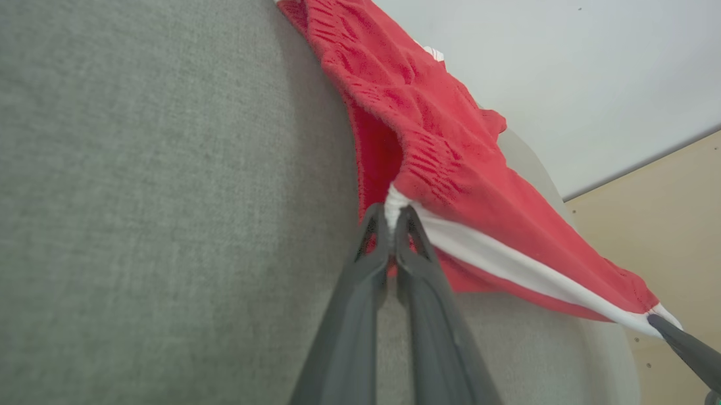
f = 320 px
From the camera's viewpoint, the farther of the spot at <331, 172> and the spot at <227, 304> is the spot at <331, 172>.
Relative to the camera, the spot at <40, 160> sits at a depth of 0.083 m.
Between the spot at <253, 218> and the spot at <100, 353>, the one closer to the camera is the spot at <100, 353>.
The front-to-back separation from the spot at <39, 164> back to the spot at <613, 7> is 0.465 m.
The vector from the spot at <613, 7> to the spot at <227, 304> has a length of 0.789 m.
